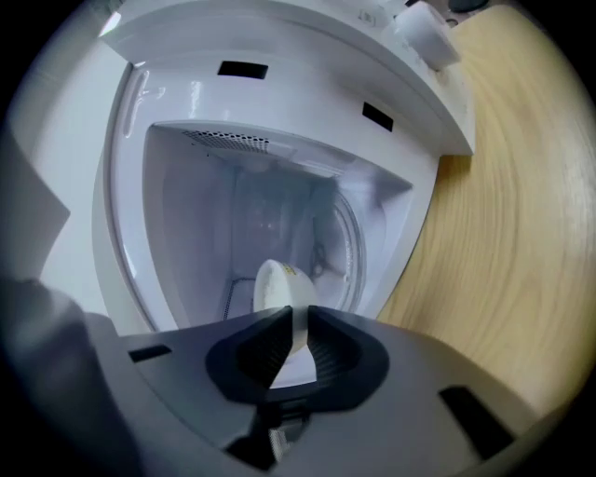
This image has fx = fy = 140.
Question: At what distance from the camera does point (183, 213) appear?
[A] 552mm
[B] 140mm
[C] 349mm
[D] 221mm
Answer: [B] 140mm

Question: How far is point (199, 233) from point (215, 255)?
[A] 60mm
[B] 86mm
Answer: [B] 86mm

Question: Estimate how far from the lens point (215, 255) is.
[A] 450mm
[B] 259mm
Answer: [B] 259mm

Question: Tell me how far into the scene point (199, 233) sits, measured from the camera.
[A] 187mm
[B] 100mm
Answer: [A] 187mm

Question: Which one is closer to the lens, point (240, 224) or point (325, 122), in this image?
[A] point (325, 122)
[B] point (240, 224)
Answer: [A] point (325, 122)

